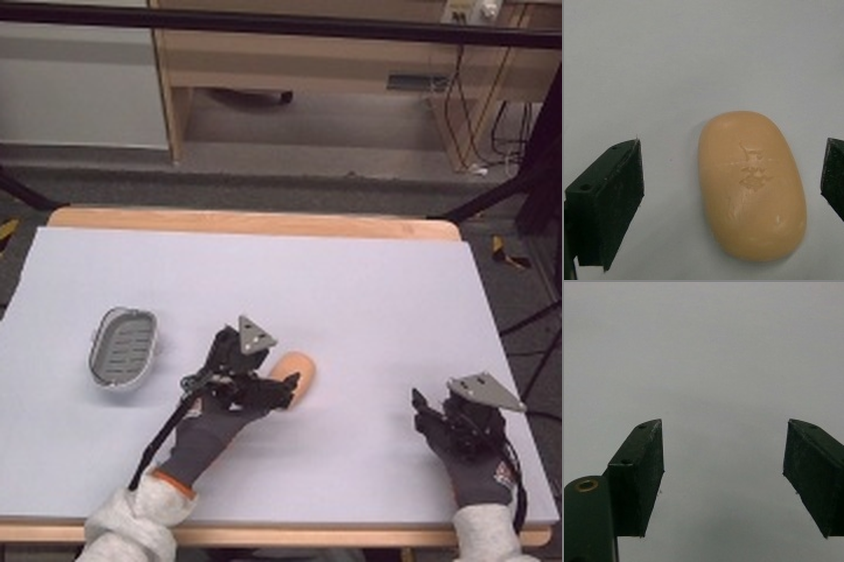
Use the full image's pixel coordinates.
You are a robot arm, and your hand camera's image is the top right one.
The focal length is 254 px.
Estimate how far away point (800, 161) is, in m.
0.17
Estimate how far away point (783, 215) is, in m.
0.13
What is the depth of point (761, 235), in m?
0.12
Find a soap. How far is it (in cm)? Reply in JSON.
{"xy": [753, 186], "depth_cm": 13.4}
